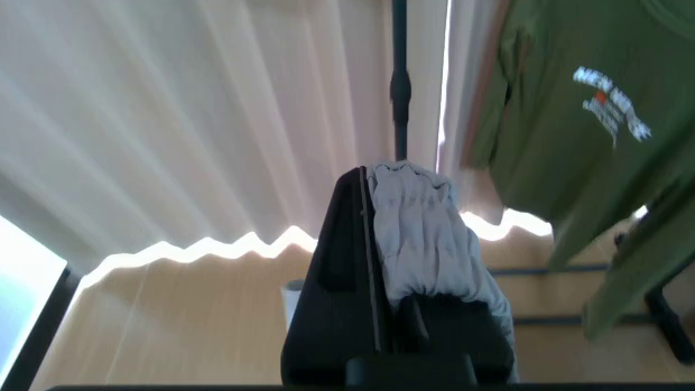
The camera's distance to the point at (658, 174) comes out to 519 mm.
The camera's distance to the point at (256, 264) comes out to 1315 mm.
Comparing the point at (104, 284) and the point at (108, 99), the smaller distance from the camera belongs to the point at (108, 99).
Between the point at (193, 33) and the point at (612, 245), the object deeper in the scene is the point at (612, 245).
